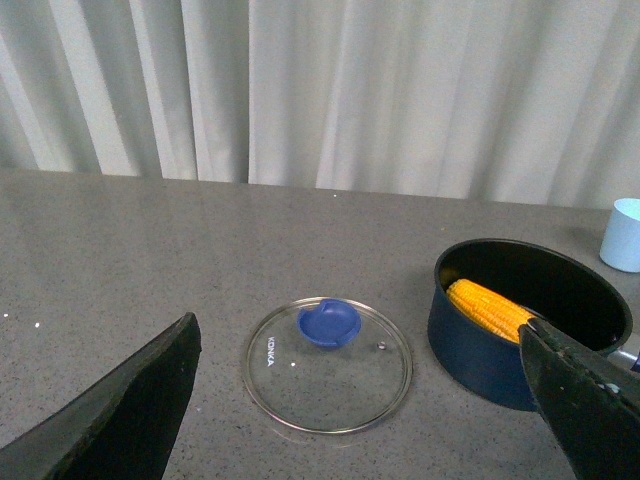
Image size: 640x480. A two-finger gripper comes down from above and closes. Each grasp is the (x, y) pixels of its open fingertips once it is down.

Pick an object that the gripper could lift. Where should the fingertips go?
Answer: [[285, 340], [369, 343]]

